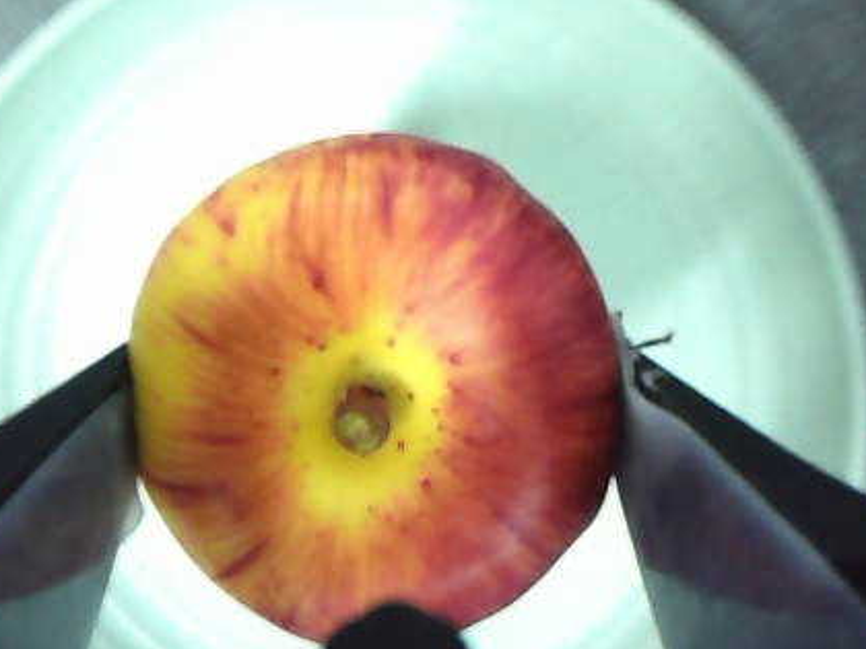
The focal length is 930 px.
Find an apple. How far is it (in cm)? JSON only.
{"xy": [376, 371], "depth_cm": 11.0}
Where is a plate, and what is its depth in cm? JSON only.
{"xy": [275, 31], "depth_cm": 20.7}
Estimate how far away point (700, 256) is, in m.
0.210
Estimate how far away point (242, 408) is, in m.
0.108
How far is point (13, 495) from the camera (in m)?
0.087
